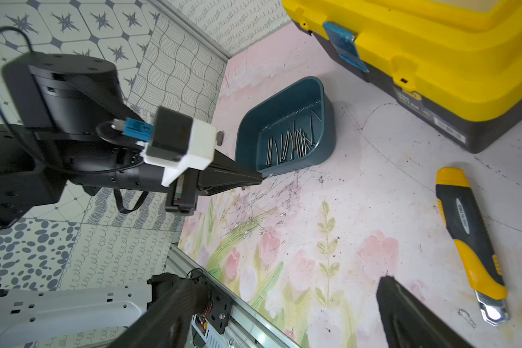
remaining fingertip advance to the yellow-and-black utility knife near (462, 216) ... 0.123 m
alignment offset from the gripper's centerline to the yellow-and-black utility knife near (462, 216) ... right 0.202 m / down 0.054 m
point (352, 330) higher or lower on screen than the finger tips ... lower
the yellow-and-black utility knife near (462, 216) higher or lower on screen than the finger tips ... higher
